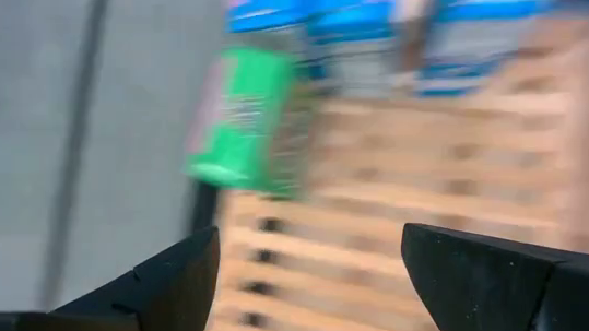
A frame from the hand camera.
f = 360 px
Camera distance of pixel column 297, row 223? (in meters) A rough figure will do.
Estimated at 0.29 meters.
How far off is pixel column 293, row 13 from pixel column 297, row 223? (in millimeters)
About 165 millimeters.
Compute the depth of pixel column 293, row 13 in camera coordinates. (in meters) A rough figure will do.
About 0.19 meters from the camera.
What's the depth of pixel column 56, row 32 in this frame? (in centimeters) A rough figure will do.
I'd estimate 179 centimeters.
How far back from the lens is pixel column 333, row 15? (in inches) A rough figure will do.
7 inches, roughly.
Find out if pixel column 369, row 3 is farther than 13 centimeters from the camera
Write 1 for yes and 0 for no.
1
